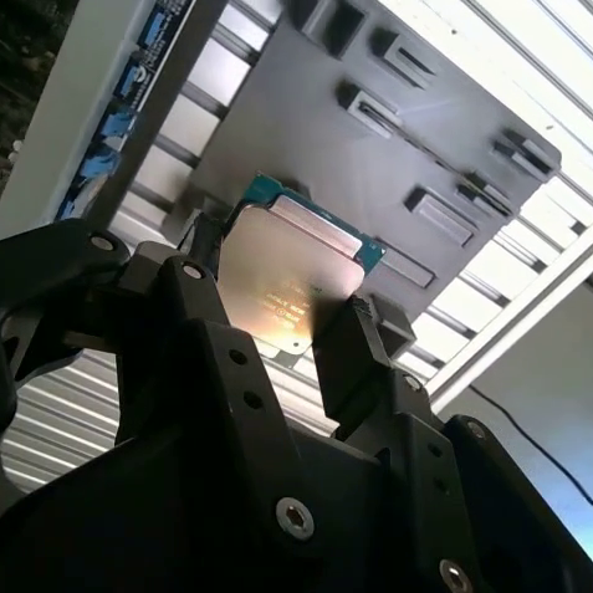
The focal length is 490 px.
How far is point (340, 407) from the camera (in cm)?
12.7
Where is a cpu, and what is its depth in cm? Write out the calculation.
Location: (295, 281)
Opposite edges: (222, 233), (337, 300)
Apparent span = √((337 − 222)² + (300 − 233)²) = 133 px
True span ≈ 3.8 cm
Distance from the camera = focal length × true span / apparent span = 490 × 3.8 / 133 = 14.0 cm
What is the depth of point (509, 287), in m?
0.409
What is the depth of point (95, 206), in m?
0.342
